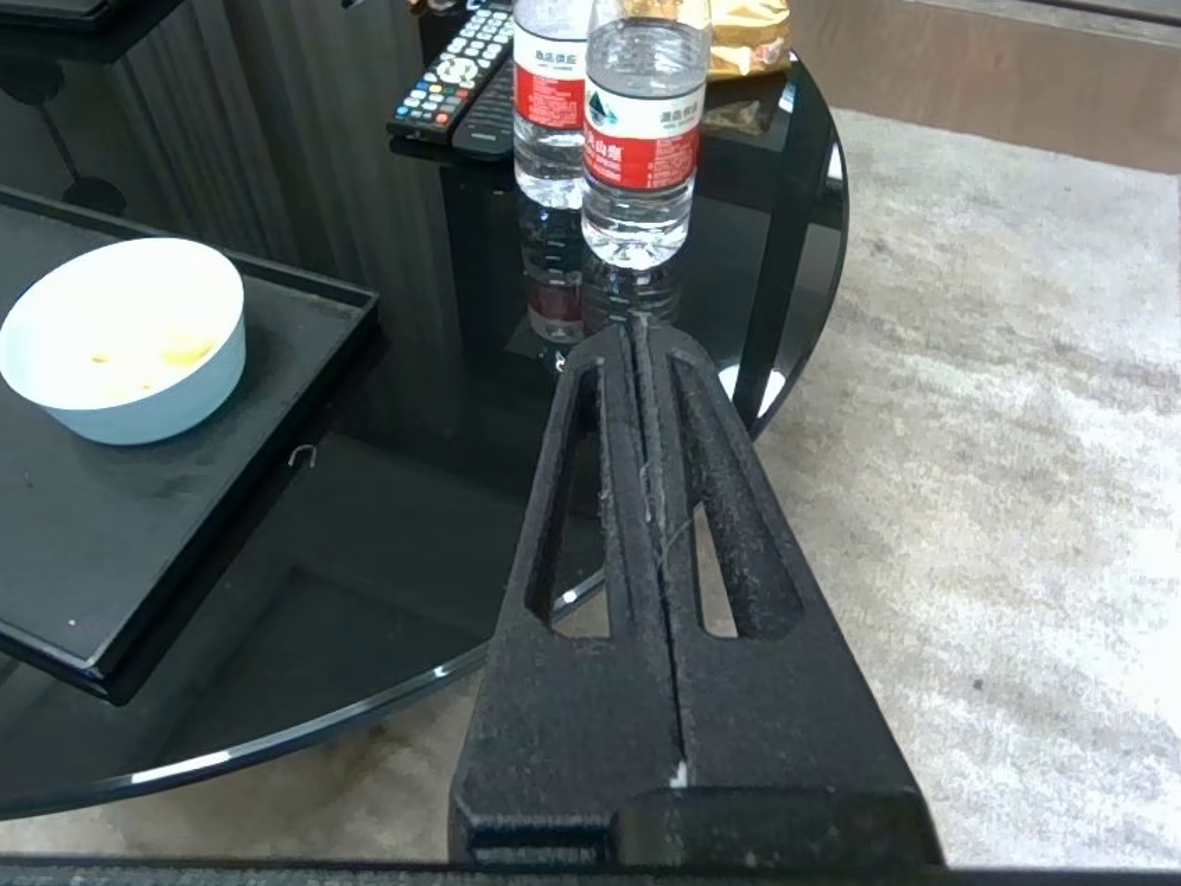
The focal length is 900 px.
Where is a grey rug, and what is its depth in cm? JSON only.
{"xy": [976, 446], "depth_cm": 103.9}
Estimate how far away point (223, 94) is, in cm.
68.1
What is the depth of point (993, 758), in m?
0.804
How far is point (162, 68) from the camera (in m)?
0.705
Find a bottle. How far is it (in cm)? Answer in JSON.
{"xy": [648, 18], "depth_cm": 44.2}
